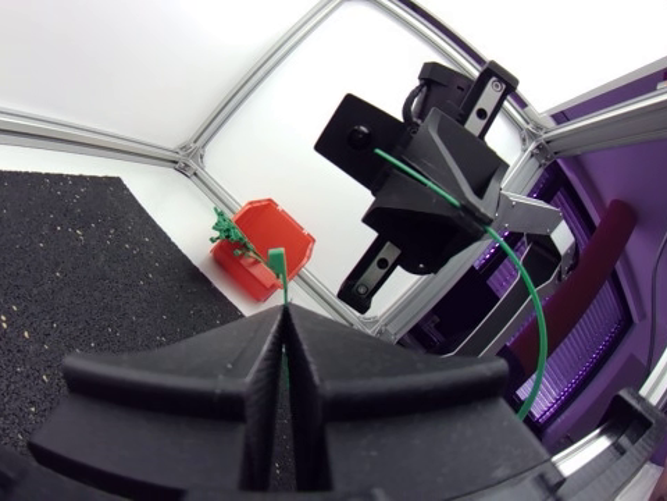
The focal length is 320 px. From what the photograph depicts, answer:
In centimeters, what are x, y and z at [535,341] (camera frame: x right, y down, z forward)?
(157.9, 71.3, 200.0)

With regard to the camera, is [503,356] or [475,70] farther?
[503,356]

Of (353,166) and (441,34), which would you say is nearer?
(353,166)

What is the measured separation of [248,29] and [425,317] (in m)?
1.799

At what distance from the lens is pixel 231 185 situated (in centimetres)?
81.6

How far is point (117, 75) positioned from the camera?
0.392 metres

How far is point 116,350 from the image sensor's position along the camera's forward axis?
0.216m

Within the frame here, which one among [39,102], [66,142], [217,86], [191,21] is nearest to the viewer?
[39,102]

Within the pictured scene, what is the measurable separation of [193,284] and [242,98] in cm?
58.0

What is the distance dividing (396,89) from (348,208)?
1.148 feet

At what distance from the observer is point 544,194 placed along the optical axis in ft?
7.573

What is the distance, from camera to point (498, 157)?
0.453 ft

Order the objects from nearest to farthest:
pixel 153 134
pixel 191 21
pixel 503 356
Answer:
pixel 191 21 → pixel 153 134 → pixel 503 356

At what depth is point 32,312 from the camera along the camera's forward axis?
15.9cm

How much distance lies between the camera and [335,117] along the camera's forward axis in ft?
0.585

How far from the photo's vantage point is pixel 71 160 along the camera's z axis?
360 millimetres

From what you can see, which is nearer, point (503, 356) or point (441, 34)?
point (441, 34)

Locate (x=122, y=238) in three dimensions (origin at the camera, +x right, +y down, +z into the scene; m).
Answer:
(-0.266, -0.011, 0.338)

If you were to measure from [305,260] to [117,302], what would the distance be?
0.332 metres

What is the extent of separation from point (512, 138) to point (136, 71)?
94.3cm

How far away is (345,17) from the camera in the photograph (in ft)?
2.373

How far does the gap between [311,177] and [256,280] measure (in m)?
0.378

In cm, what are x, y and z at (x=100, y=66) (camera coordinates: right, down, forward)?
(-36.7, -29.8, 34.1)
